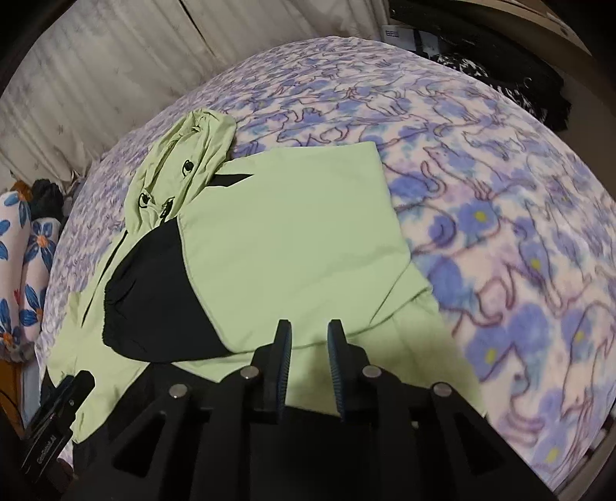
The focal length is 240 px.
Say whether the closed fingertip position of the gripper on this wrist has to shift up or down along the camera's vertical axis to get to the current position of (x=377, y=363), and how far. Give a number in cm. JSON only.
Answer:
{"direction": "down", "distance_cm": 3.3}

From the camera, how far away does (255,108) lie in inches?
16.44

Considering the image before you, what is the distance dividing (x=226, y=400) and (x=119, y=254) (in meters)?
0.391

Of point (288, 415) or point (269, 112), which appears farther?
point (269, 112)

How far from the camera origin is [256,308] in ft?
0.652

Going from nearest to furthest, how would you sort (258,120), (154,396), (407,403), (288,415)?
(407,403)
(288,415)
(154,396)
(258,120)

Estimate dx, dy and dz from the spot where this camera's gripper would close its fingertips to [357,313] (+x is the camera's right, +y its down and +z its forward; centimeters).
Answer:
(3.5, -0.1, 4.1)

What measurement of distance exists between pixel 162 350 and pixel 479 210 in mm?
353

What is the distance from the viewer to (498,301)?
139 millimetres

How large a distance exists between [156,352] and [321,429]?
0.623 feet

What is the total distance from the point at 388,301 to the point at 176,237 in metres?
0.263

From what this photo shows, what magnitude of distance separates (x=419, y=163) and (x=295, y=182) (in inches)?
5.76

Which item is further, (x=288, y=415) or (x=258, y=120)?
(x=258, y=120)

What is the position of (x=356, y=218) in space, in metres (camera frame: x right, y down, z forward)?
(0.042, -0.041, 0.203)

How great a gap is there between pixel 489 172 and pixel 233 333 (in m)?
0.321

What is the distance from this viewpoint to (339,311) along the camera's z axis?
176 mm

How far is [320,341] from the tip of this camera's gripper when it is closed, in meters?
0.048

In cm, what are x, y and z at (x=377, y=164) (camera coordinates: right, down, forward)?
(7.5, -11.0, 23.5)

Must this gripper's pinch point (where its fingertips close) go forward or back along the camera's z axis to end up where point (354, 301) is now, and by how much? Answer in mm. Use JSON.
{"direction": "forward", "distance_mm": 45}

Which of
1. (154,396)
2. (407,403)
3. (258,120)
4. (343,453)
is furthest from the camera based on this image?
(258,120)

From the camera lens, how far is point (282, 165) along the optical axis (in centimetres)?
28.4

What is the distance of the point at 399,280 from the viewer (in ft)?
0.553

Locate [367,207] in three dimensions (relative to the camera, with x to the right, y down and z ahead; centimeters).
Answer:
(5.3, -5.2, 20.6)

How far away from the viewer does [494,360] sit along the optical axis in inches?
4.79

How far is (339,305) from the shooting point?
0.178 metres

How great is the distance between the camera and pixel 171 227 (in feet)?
0.910

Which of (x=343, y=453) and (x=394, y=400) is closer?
(x=394, y=400)
